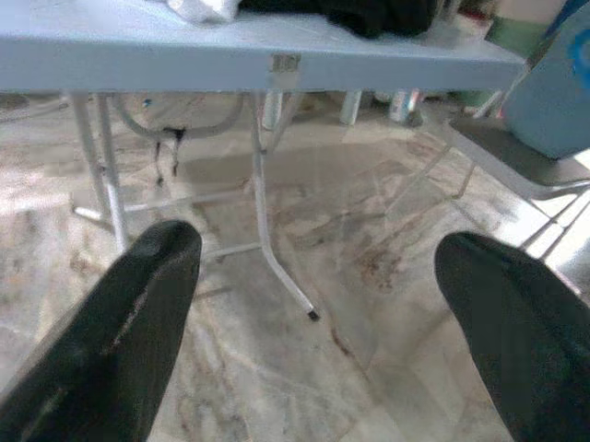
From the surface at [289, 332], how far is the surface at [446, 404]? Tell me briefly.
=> roughly 15.9 in
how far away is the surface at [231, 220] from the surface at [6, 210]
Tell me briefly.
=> Roughly 24.5 in in a straight line.
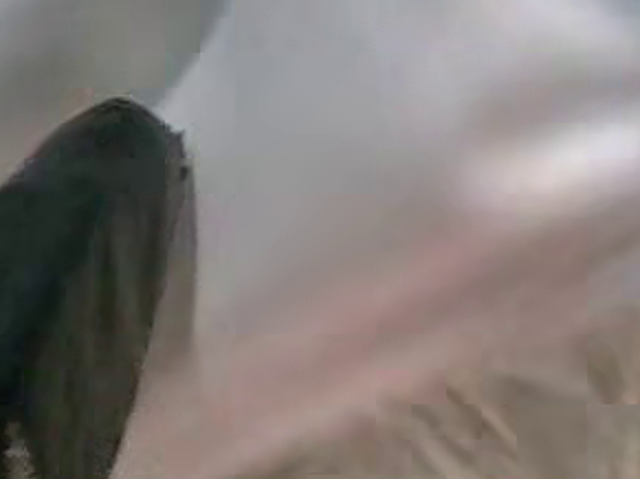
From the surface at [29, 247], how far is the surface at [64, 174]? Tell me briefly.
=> roughly 0.5 in
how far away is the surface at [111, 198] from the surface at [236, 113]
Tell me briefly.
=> Roughly 1.2 in in a straight line.
